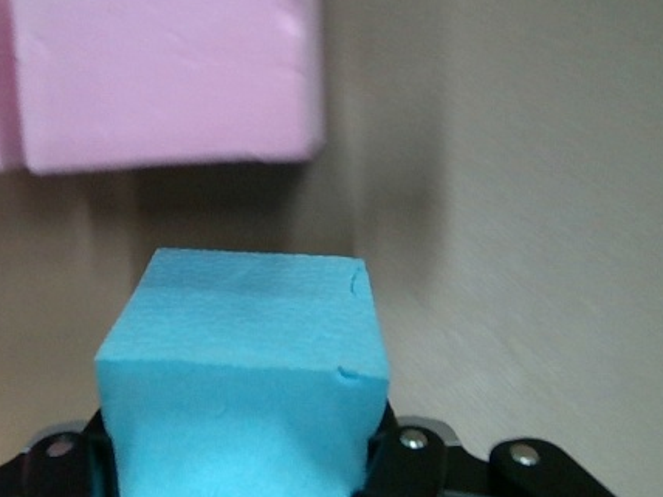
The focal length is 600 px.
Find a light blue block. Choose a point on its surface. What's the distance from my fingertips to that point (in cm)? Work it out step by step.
Where the fingertips would meet: at (252, 383), depth ≈ 16.4 cm
Light blue block: at (242, 364), depth ≈ 11.5 cm
Ahead = object depth − fingertip depth = 11.5 − 16.4 = -4.9 cm
Right of the fingertips ≈ 0.1 cm
Down from the fingertips ≈ -2.1 cm
Distance = √(ahead² + right² + down²) = √((-4.9)² + 0.1² + (-2.1)²) = 5.3 cm
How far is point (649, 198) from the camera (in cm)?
17.1
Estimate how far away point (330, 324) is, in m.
0.132
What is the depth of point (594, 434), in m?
0.182
